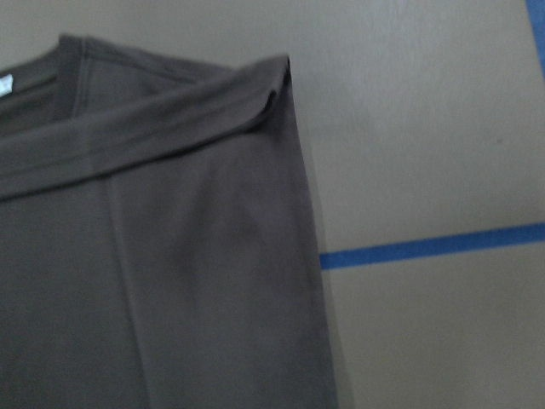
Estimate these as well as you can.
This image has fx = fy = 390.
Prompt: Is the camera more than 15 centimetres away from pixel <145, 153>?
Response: yes

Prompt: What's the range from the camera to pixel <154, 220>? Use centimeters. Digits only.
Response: 24.5

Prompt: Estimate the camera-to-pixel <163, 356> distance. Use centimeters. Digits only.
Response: 23.8

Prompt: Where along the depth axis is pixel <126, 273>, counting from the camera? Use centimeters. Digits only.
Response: 24.7

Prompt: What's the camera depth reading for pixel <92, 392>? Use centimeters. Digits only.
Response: 24.2

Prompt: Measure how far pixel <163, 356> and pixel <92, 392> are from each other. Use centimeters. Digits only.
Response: 5.1

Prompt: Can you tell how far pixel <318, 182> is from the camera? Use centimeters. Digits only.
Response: 23.2

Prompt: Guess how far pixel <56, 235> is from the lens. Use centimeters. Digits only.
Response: 26.1

